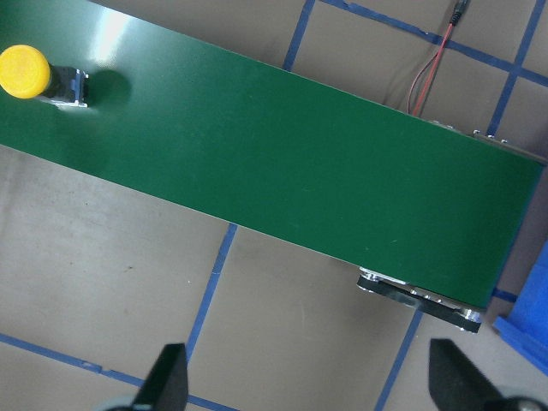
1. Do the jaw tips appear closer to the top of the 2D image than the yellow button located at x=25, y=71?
No.
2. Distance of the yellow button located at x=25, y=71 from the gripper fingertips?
29.0 cm.
